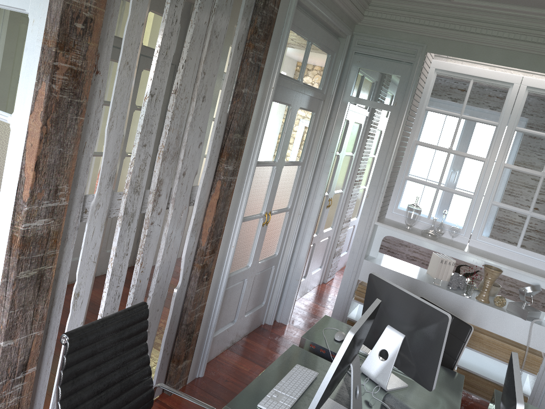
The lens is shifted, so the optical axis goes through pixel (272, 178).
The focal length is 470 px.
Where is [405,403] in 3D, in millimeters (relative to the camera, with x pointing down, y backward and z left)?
(1077, -2250, -634)

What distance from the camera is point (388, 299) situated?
95.0 inches

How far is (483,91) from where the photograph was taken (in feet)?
13.0

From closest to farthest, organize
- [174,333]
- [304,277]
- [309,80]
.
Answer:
1. [174,333]
2. [309,80]
3. [304,277]

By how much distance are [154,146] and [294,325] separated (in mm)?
2179

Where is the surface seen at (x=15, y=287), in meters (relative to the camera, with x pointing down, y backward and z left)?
(0.39, -1.70, 0.93)

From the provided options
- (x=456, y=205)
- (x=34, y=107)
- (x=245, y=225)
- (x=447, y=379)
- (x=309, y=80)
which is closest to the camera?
(x=34, y=107)

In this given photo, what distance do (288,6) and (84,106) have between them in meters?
1.61

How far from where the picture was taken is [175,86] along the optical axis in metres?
2.25

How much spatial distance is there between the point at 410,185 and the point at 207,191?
2.20m

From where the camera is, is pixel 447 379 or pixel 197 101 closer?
pixel 197 101

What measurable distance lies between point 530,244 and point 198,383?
2829mm

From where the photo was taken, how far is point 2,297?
1.71 m

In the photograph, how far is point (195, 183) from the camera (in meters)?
5.26

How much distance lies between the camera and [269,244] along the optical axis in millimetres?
3922

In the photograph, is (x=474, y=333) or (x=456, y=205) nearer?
(x=474, y=333)

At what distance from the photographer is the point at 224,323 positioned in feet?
11.7

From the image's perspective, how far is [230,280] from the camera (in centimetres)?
341

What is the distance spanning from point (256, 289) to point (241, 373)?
700mm

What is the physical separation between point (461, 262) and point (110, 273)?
6309 millimetres

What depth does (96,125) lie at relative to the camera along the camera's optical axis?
1865 millimetres

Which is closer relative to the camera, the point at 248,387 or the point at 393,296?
the point at 248,387

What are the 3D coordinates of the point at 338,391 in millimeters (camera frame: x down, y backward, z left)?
(1001, -2209, -311)
